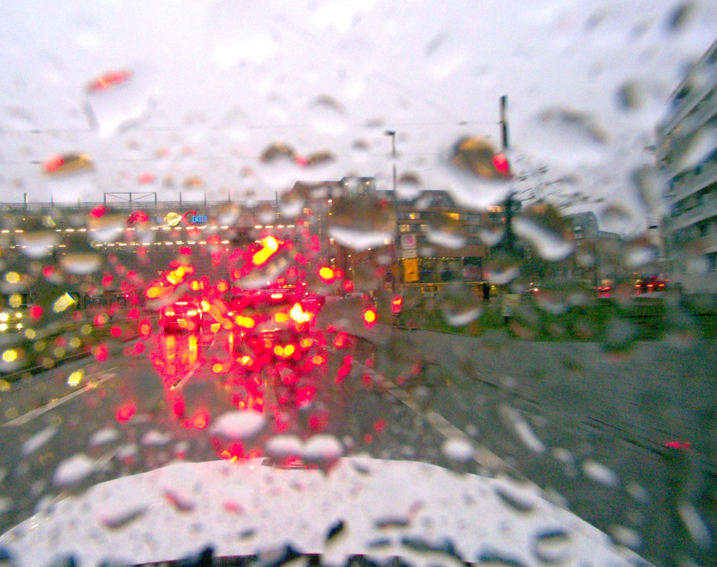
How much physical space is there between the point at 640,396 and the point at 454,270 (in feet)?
37.2

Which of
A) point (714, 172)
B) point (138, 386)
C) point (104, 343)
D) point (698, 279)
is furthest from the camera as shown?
point (698, 279)

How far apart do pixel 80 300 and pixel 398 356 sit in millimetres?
69271

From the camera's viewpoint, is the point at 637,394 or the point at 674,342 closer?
the point at 637,394

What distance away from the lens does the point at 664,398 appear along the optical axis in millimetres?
6162

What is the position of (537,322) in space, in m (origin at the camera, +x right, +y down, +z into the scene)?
(6.82, 1.56, 18.07)

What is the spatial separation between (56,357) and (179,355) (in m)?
11.0

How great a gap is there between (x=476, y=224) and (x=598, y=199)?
3.83m

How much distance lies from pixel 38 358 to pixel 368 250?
39.7 feet

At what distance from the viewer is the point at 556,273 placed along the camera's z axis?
14747 millimetres

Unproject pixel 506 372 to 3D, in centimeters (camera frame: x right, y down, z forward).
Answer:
(265, 164, 839)

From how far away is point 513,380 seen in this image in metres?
7.78

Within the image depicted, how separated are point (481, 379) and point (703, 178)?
47.2 m

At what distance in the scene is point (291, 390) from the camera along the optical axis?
406 inches

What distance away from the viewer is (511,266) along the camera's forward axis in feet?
59.6

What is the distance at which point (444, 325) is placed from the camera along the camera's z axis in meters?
18.7

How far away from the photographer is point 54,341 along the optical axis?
50.1ft

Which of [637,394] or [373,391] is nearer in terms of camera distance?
[637,394]

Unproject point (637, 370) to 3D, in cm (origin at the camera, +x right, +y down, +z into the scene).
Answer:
(456, 145, 792)

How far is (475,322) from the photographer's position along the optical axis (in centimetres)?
1938

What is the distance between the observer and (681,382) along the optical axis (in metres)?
6.91

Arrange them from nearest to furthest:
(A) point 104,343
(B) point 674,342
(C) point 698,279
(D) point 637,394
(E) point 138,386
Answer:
(D) point 637,394
(E) point 138,386
(B) point 674,342
(A) point 104,343
(C) point 698,279

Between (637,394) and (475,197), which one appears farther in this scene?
(475,197)
